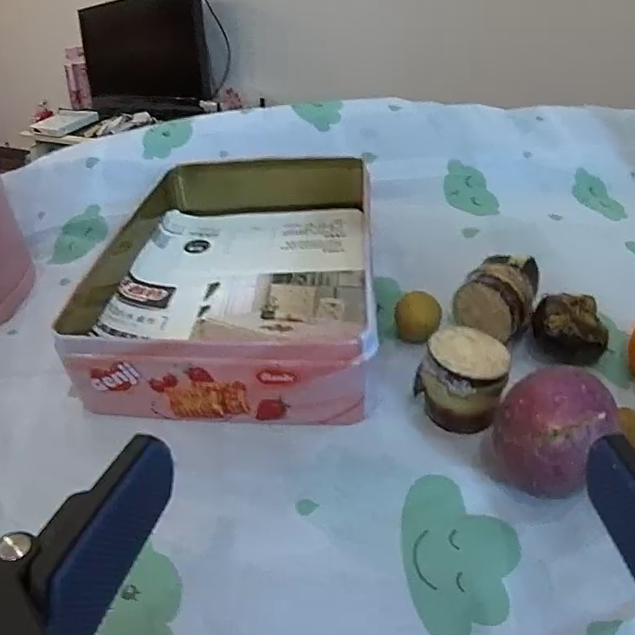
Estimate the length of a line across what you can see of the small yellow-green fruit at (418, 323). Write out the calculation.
Actual size: about 2.7 cm
Edge pixels: (418, 291), (418, 343)
Apparent size = 343 - 291 = 52 px
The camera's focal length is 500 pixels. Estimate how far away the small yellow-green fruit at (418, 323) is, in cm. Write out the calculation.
Depth = focal length * actual size / apparent size = 500 * 2.7 / 52 = 26.0 cm
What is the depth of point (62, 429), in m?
0.203
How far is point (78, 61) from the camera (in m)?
1.851
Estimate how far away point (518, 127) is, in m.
0.430
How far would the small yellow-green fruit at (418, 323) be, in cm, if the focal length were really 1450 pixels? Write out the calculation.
Depth = focal length * actual size / apparent size = 1450 * 2.7 / 52 = 75.3 cm
